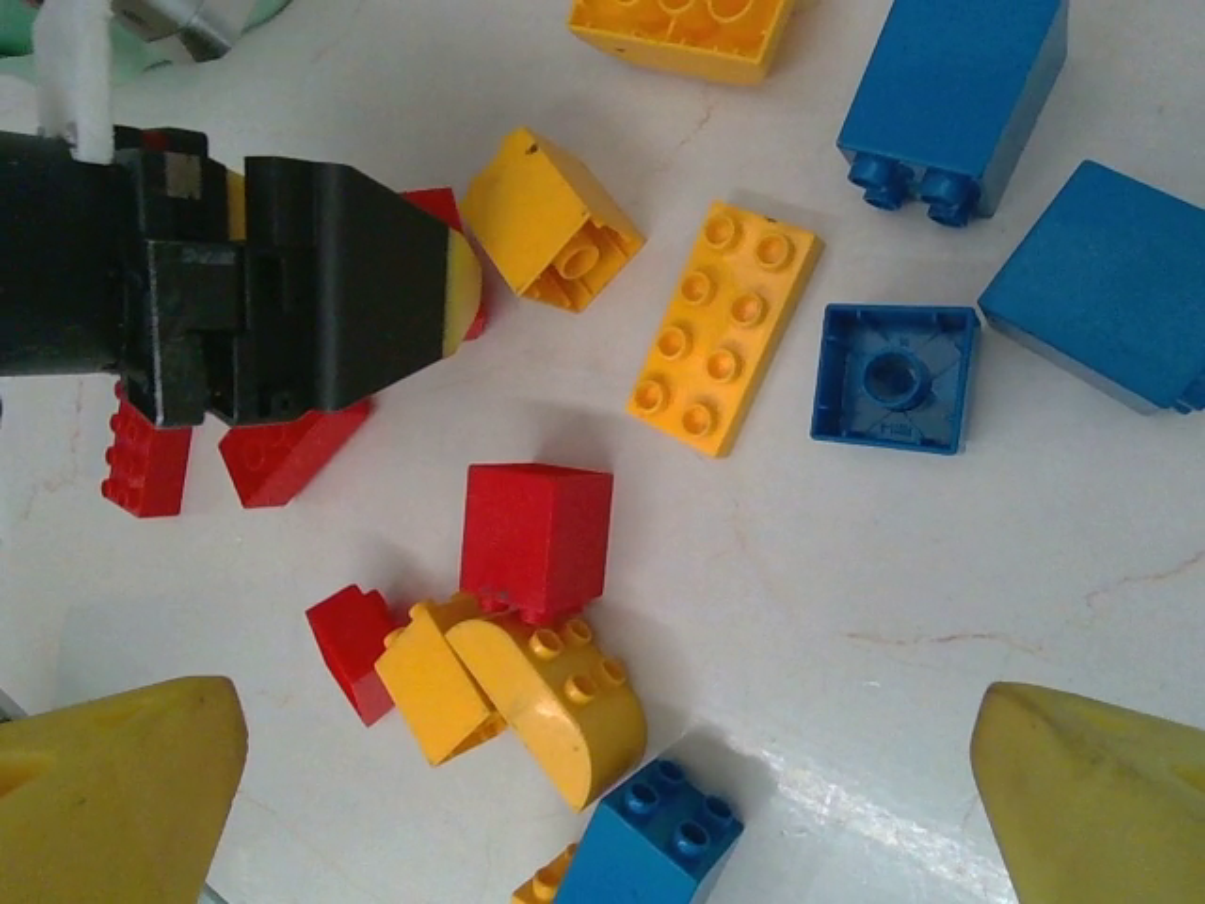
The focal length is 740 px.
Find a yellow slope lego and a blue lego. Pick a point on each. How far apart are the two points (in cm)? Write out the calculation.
Yellow slope lego: pixel (750, 264), depth ≈ 19.6 cm
Blue lego: pixel (961, 76), depth ≈ 14.9 cm
Offset across the image ≈ 4.3 cm
Depth offset = 19.6 − 14.9 = 4.7 cm
Distance = √(offset across the image² + depth offset²) = √(4.3² + 4.7²) = 6.4 cm
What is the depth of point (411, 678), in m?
0.230
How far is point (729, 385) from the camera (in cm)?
19.9
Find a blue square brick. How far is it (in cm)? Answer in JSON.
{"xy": [1102, 287], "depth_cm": 13.6}
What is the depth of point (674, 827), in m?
0.189
